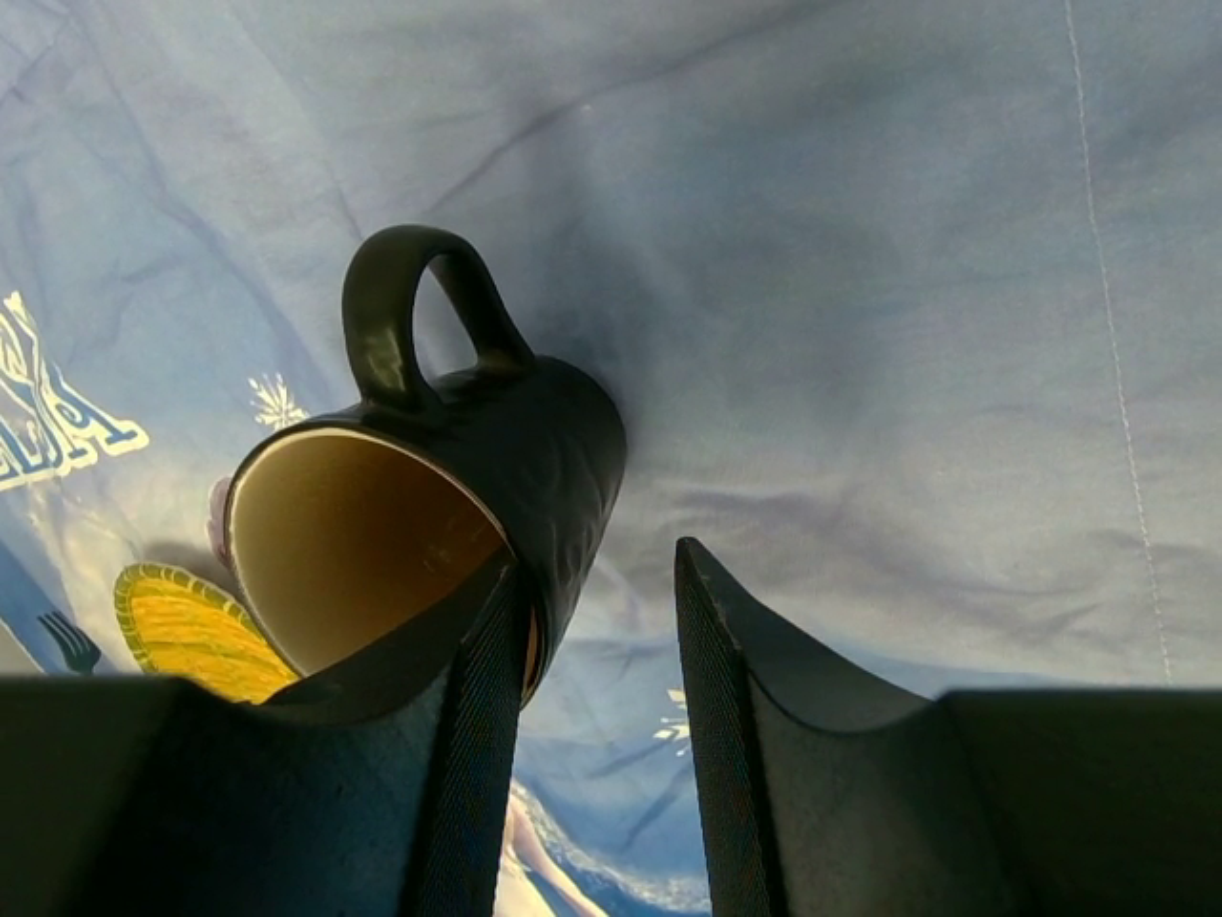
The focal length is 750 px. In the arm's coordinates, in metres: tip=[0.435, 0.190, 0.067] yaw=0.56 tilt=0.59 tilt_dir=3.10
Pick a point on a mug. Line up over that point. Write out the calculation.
Mug: at (363, 514)
Going straight down, the gripper lands at: (599, 548)
Gap right in the picture ≈ -0.052 m
Gap up in the picture ≈ -0.003 m
Picture right, in the arm's axes = (cos(yaw), sin(yaw)) = (cos(0.56), sin(0.56)) = (0.847, 0.531)
Picture up, in the arm's axes = (-sin(yaw), cos(yaw)) = (-0.531, 0.847)
Move = gap right × picture right + gap up × picture up = -0.052 × (0.847, 0.531) + (-0.003) × (-0.531, 0.847) = (-0.042, -0.030) m
Goal = tip + move = (0.435, 0.190) + (-0.042, -0.030) = (0.393, 0.160) m
Length of the move = √((-0.042)² + (-0.030)²) = 0.052 m
Lined up before the move (within 0.02 m)? 0.052 ≥ 0.02, so no
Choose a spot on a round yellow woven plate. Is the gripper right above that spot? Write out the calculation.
Round yellow woven plate: at (184, 625)
Going straight down, the gripper lands at: (599, 548)
Gap right in the picture ≈ -0.267 m
Gap up in the picture ≈ -0.180 m
Picture right, in the arm's axes = (cos(yaw), sin(yaw)) = (cos(0.56), sin(0.56)) = (0.847, 0.531)
Picture up, in the arm's axes = (-sin(yaw), cos(yaw)) = (-0.531, 0.847)
Move = gap right × picture right + gap up × picture up = -0.267 × (0.847, 0.531) + (-0.180) × (-0.531, 0.847) = (-0.131, -0.294) m
Goal = tip + move = (0.435, 0.190) + (-0.131, -0.294) = (0.304, -0.104) m
Length of the move = √((-0.131)² + (-0.294)²) = 0.322 m
Lined up (within 0.02 m)? 0.322 ≥ 0.02, so no
